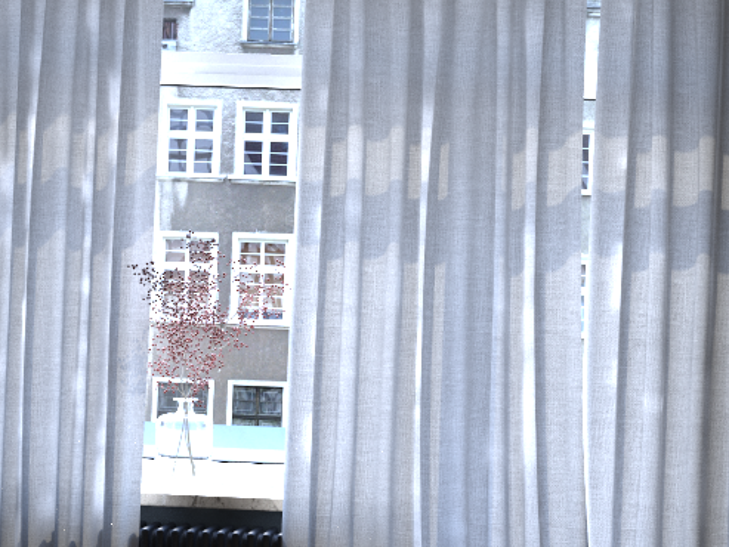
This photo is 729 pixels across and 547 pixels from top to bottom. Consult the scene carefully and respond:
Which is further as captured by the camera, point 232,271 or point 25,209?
point 232,271

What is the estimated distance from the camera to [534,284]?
3.84m

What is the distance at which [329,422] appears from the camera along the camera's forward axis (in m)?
3.91

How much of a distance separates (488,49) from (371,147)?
451 millimetres

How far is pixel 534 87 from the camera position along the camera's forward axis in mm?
3926

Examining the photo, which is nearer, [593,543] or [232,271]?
[593,543]

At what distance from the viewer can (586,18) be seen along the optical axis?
4.28 m

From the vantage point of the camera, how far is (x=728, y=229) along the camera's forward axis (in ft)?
12.4

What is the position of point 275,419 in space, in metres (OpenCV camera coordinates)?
(-0.29, 0.48, 4.37)

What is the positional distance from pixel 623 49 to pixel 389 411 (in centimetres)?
129

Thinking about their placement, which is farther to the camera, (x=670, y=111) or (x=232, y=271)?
(x=232, y=271)

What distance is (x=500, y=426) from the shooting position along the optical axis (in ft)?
12.7

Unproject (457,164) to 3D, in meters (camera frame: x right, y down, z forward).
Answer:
(0.28, -0.33, 3.93)

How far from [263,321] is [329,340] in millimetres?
522

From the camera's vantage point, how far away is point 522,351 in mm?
3832

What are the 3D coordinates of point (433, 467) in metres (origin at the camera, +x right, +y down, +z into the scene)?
(0.21, 0.57, 3.85)

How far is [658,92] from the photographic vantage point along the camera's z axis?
3865 mm

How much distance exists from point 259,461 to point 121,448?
1.77ft

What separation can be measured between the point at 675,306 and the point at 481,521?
850mm

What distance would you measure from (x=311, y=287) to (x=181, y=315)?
0.41 metres

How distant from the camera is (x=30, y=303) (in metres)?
4.03
